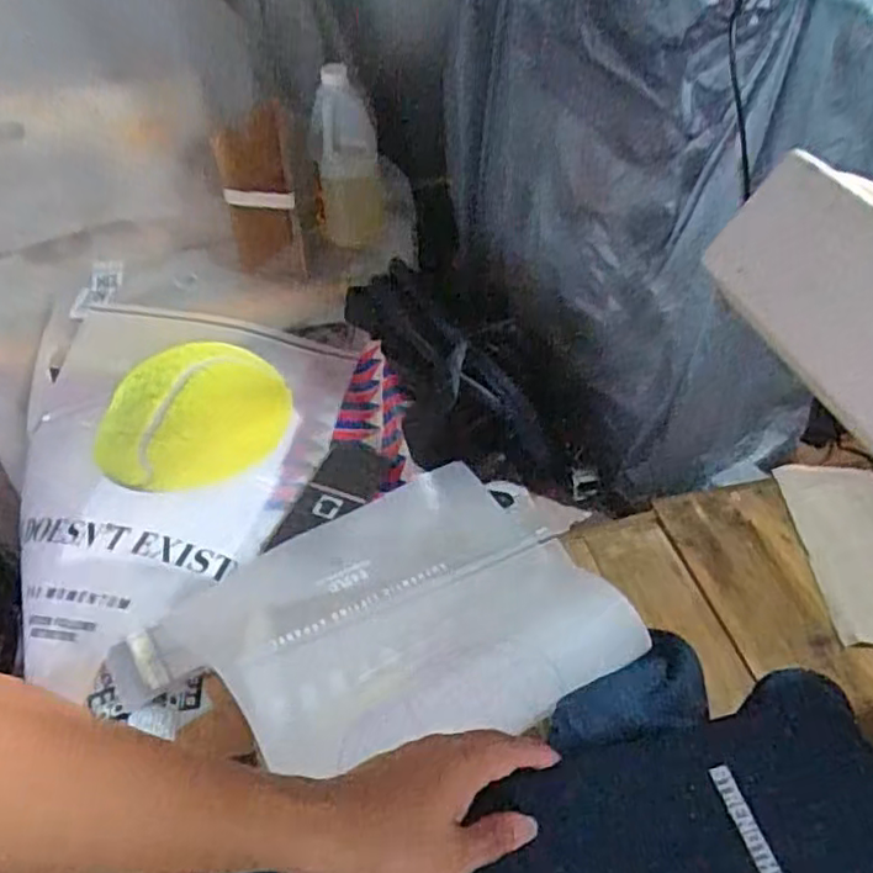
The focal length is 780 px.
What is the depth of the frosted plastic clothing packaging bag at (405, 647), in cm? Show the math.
Endpoints: (258, 753), (568, 553)
True size ≈ 32.5 cm
Size in the image = √((568 - 258)² + (753 - 553)²) = 369 px
Depth = focal length · true size / size in the image = 780 · 32.5 / 369 = 68.7 cm
